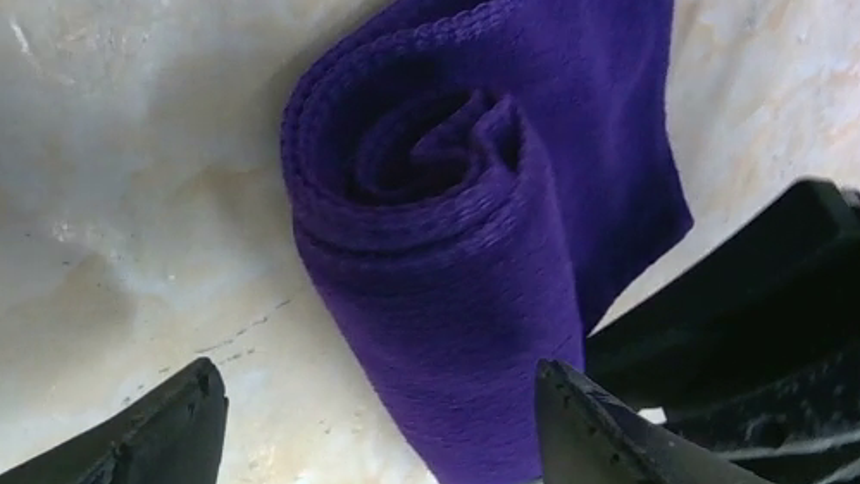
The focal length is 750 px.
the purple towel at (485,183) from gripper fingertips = 5cm
